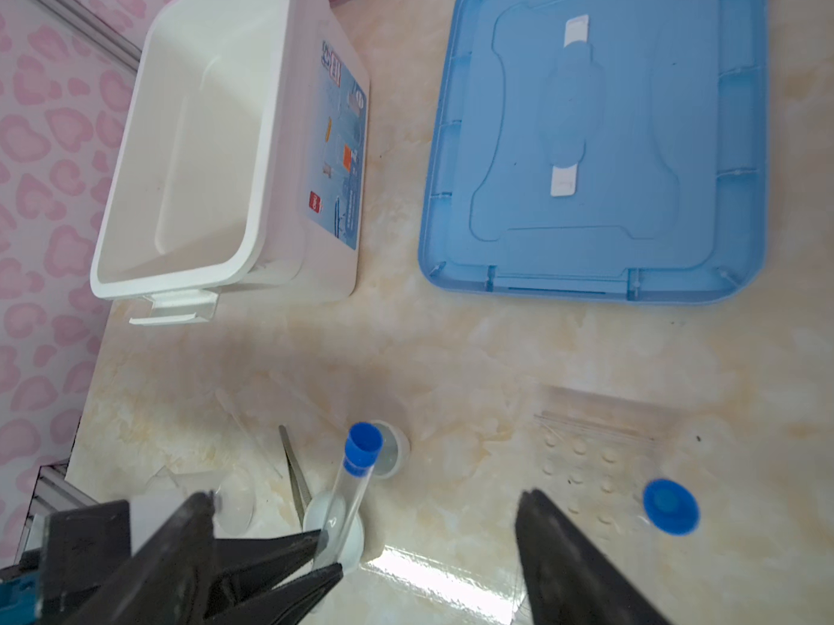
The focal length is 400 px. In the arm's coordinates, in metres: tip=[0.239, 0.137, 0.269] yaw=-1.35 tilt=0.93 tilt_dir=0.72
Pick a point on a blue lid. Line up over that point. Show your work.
Blue lid: pixel (595, 129)
Going straight down, the gripper lands at: (549, 450)
Offset right in the picture ≈ 0.071 m
Offset up in the picture ≈ 0.238 m
Picture right, in the arm's axes = (cos(yaw), sin(yaw)) = (cos(-1.35), sin(-1.35)) = (0.219, -0.976)
Picture up, in the arm's axes = (-sin(yaw), cos(yaw)) = (0.976, 0.219)
Move = offset right × picture right + offset up × picture up = 0.071 × (0.219, -0.976) + 0.238 × (0.976, 0.219) = (0.248, -0.017) m
Target = tip + move = (0.239, 0.137) + (0.248, -0.017) = (0.487, 0.120) m
Distance to move = √(0.248² + (-0.017)²) = 0.249 m
Lined up to begin with (within 0.02 m)? 0.249 ≥ 0.02, so no
